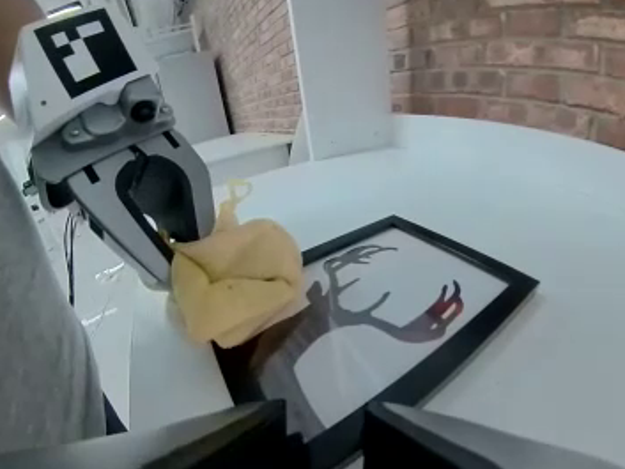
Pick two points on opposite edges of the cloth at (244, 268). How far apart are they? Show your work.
Actual size ≈ 9.1 cm
Opposite edges: (183, 328), (285, 230)
Size in the image = sqrt((285 - 183)^2 + (328 - 230)^2) = 141 px
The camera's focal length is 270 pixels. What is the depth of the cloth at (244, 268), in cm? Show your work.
Distance from the camera = focal length * actual size / size in the image = 270 * 9.1 / 141 = 17.4 cm
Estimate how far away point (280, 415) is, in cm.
10.3
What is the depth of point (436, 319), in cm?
16.2
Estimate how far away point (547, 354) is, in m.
0.134
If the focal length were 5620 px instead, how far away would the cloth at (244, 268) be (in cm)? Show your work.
Distance from the camera = focal length * actual size / size in the image = 5620 * 9.1 / 141 = 362.7 cm
